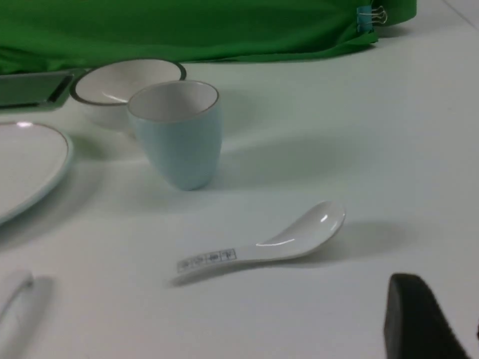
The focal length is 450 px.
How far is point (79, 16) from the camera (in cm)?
58.4
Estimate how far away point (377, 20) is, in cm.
61.7
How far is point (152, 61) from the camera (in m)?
0.486
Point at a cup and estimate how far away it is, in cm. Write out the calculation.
Pixel: (172, 107)
Edge pixels: (171, 81), (183, 189)
Size in pixels = √((183 - 171)² + (189 - 81)²) = 109 px
True size ≈ 9.2 cm
Distance = focal length · true size / size in pixels = 450 · 9.2 / 109 = 38.0 cm
